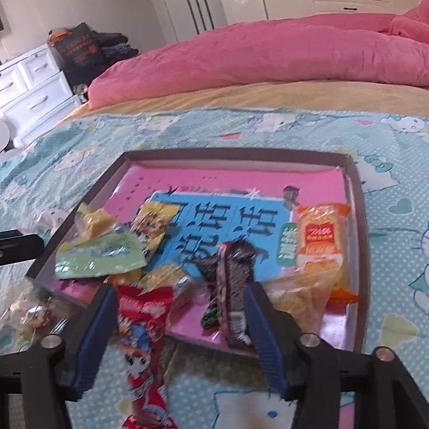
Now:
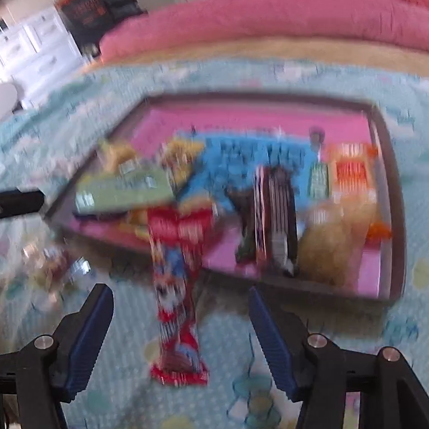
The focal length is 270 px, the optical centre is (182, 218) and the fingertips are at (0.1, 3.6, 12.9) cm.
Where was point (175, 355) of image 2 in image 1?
[144, 414]
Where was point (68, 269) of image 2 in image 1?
[50, 326]
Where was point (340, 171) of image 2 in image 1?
[309, 234]
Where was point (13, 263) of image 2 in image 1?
[1, 313]
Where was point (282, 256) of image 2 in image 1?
[240, 329]
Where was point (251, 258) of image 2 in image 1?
[217, 325]
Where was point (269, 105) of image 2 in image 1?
[246, 161]
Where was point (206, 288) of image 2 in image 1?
[177, 350]
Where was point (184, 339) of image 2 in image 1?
[152, 399]
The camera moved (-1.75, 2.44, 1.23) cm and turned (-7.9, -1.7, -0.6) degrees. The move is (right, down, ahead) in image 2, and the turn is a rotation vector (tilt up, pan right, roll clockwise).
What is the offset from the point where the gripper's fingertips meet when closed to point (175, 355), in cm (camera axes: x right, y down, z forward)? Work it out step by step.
Match in image 1: (144, 414)
Lens distortion: too large to triangulate
Depth by eye ≈ 14.7 cm
Right of the camera ≈ -0.4 cm
Down from the camera ≈ 8.2 cm
Offset = (right, down, depth) − fingertips = (-0.4, 8.2, 14.7) − (0.1, 3.6, 12.9) = (-0.5, 4.6, 1.8) cm
Between the fingers? no
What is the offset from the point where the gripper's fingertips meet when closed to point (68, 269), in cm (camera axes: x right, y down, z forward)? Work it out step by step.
Match in image 1: (50, 326)
Lens distortion: too large to triangulate
Depth by eye ≈ 22.6 cm
Right of the camera ≈ -10.4 cm
Down from the camera ≈ 4.6 cm
Offset = (right, down, depth) − fingertips = (-10.4, 4.6, 22.6) − (0.1, 3.6, 12.9) = (-10.5, 1.0, 9.7) cm
Between the fingers? no
